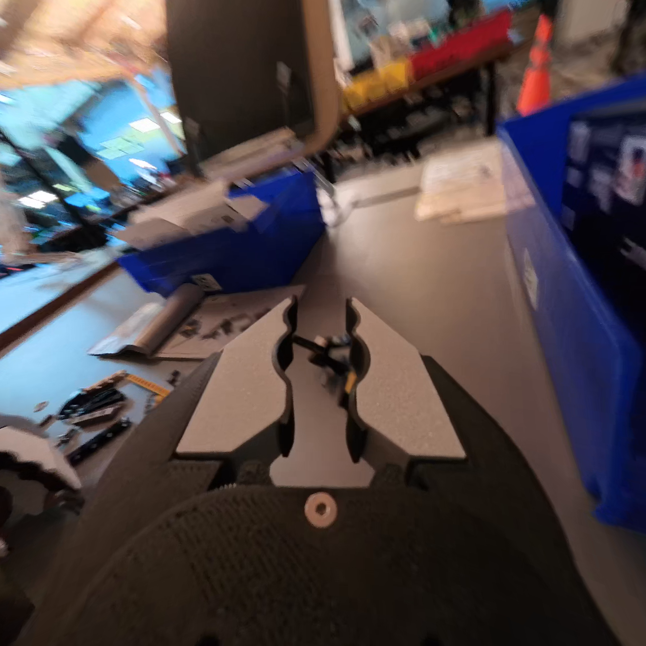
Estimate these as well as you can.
Question: Work out how far the spot at pixel (30, 214) is from the camera's viewpoint. Report lengths in feet. Number only.
Answer: 12.0

Question: Work out how far the spot at pixel (576, 81) is from the camera's viewpoint. Report lengths in feet. Number only.
Answer: 9.9

Question: Work out how far the spot at pixel (33, 153) is from the camera's viewpoint. Report lengths in feet. Number only.
Answer: 15.0

Question: Work out how far the spot at pixel (252, 284) is from the camera's viewpoint. Report lengths in feet. Number only.
Answer: 1.3

Question: Work out how far the spot at pixel (203, 85) is from the camera's viewpoint. Report lengths in feet. Number only.
Answer: 1.5

